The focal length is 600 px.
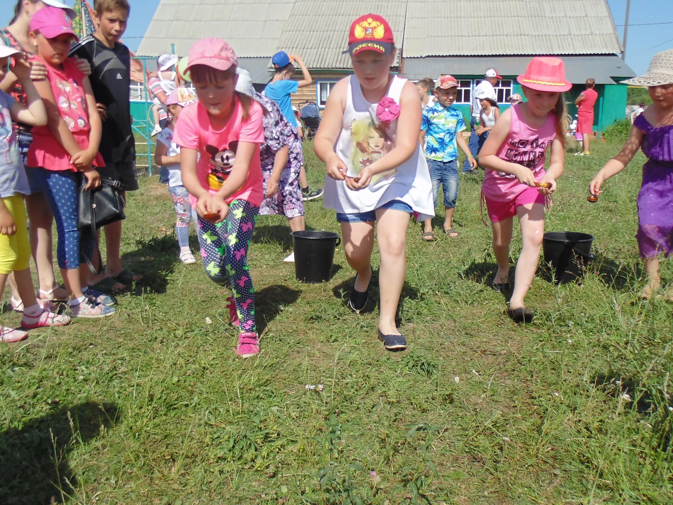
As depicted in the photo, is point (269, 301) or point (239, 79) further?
point (269, 301)

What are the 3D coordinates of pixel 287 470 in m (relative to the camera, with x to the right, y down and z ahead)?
(-0.20, 0.92, 2.52)

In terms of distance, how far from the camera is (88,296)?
14.2 feet

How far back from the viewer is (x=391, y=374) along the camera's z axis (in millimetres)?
3340

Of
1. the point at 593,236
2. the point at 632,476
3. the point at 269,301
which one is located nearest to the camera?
the point at 632,476

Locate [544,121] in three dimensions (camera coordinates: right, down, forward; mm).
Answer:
(1480, -932, 4186)

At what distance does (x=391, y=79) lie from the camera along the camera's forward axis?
376 centimetres

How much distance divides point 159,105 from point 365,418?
4.94 meters

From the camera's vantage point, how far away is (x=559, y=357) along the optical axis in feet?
11.3

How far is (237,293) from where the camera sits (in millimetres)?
3628

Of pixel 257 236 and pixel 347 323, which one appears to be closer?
pixel 347 323

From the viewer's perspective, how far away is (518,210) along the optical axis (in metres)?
4.22

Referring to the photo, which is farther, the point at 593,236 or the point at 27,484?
the point at 593,236

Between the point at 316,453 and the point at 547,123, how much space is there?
287cm

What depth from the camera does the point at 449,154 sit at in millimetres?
7287

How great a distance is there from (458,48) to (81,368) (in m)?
27.5

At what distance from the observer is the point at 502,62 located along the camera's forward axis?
2698 cm

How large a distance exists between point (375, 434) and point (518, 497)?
2.27 feet

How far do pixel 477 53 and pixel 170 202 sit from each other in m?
21.8

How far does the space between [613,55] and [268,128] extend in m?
26.1

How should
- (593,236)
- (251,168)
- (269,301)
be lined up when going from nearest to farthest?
(251,168) < (269,301) < (593,236)

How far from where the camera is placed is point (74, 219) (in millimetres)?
4099

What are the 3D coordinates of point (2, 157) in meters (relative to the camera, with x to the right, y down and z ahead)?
(-1.91, -0.55, 3.52)
